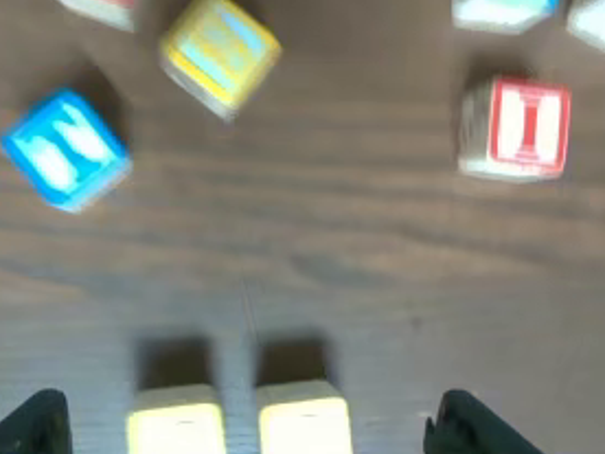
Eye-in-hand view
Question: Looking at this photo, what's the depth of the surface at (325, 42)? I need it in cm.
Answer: 28.3 cm

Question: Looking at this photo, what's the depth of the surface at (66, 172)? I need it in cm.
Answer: 23.5 cm

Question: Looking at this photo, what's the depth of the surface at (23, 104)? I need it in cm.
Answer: 26.2 cm

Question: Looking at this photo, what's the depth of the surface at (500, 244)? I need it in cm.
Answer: 29.5 cm

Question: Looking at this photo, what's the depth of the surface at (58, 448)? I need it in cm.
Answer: 8.9 cm

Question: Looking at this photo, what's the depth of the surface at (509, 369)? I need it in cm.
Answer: 29.5 cm

